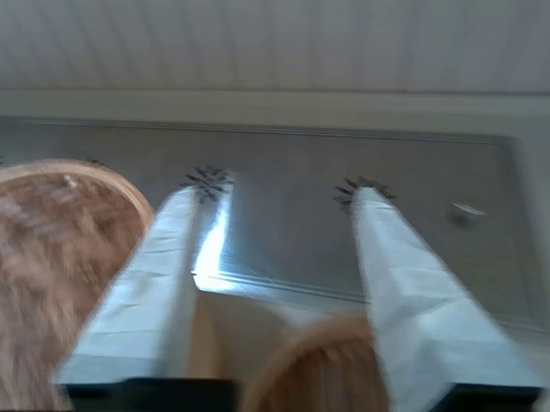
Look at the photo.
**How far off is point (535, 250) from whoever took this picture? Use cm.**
roughly 51.6cm

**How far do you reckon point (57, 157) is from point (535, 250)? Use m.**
roughly 0.872m

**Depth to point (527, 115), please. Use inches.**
roughly 27.1in

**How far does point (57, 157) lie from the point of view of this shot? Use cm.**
roughly 76.8cm

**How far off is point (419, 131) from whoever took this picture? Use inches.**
roughly 27.5in

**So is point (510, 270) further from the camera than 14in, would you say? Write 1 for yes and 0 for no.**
1

